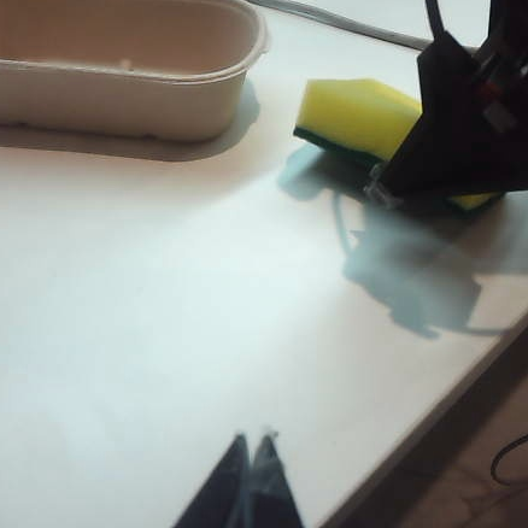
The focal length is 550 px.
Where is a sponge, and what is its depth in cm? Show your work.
Location: (358, 118)
Opposite edges: (340, 153), (372, 79)
Size in pixels = sqrt((372 - 340)**2 + (153 - 79)**2) = 81 px
Real size ~ 4.3 cm
Depth = focal length * real size / size in pixels = 550 * 4.3 / 81 = 29.2 cm
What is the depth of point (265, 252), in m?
0.256
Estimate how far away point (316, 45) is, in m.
0.412
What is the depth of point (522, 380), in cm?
94.0
